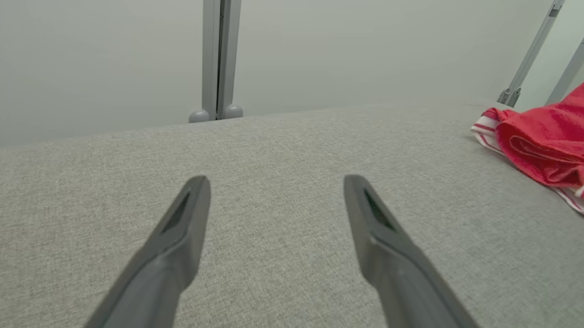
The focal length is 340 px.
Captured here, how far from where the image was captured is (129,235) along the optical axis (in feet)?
0.633

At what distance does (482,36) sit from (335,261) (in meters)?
0.969

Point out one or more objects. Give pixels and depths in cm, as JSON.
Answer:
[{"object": "grey post", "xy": [219, 9], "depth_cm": 55.4}]

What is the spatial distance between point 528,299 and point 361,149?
6.84 inches

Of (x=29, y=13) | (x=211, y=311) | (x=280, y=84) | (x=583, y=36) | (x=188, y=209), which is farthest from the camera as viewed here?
(x=583, y=36)

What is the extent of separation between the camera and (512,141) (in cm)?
34.6

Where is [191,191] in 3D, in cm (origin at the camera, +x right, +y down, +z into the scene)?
(-2.8, 0.8, 9.2)

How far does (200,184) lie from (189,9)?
0.516m

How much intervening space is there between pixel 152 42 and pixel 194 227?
52.7 cm

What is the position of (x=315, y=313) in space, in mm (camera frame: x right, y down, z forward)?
(12, 76, 169)

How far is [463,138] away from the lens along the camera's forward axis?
0.385 metres

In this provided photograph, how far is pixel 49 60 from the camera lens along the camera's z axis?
0.465 meters

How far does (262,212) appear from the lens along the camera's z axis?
0.740 feet

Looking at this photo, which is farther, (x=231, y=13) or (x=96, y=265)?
(x=231, y=13)

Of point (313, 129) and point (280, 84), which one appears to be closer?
point (313, 129)

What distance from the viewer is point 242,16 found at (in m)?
0.584

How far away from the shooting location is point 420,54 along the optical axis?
33.40 inches

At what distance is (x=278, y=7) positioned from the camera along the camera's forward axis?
607 millimetres
